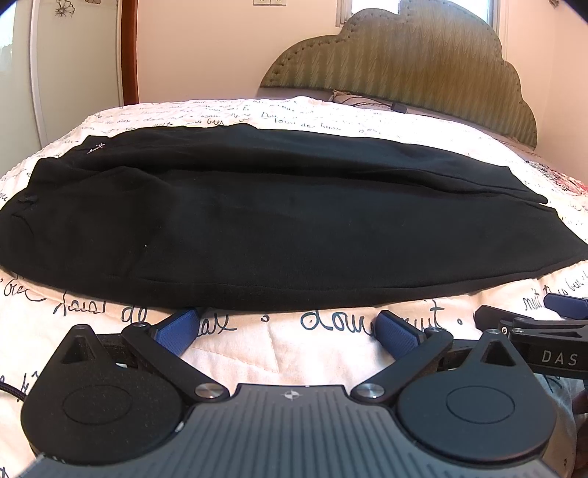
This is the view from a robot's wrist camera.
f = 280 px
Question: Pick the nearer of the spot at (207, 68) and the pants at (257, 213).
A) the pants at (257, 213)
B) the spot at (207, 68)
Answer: A) the pants at (257, 213)

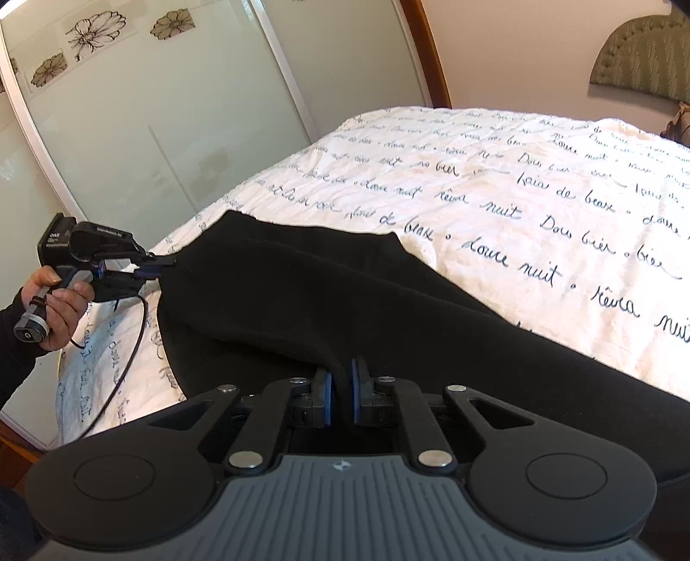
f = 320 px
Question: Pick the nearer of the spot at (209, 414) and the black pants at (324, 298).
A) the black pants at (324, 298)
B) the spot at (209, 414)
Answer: B) the spot at (209, 414)

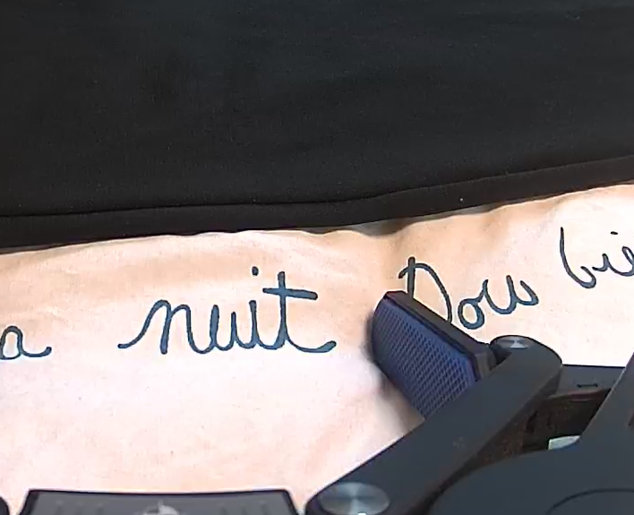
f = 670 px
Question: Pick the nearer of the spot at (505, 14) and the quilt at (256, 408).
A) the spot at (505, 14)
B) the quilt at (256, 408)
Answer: B) the quilt at (256, 408)

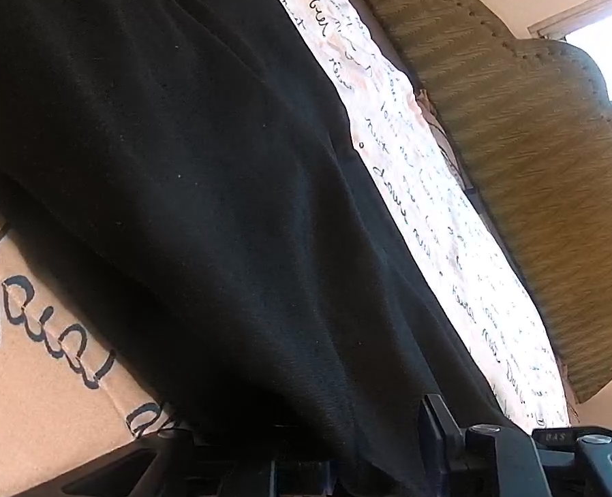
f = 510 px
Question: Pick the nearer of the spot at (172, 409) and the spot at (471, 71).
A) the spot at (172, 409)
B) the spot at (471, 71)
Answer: A) the spot at (172, 409)

